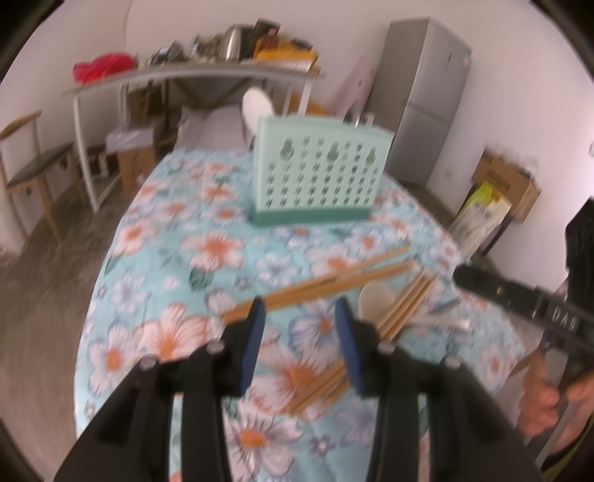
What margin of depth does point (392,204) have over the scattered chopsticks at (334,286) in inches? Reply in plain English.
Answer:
6.6 inches, approximately.
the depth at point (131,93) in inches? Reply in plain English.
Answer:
37.9 inches from the camera.
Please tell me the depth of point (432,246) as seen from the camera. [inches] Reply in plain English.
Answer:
Around 13.2 inches.
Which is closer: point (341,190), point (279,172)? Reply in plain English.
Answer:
Point (279,172) is nearer the lens.
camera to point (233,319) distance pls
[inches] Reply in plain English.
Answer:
Approximately 6.9 inches.
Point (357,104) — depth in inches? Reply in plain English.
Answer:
It's 68.5 inches away.
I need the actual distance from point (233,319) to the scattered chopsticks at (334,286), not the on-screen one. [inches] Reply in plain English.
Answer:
~4.1 inches
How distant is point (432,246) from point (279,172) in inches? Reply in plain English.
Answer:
Around 10.7 inches.
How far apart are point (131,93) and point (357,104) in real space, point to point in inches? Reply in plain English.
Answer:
Looks like 73.5 inches.
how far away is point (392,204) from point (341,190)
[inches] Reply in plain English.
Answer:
Just about 5.8 inches.
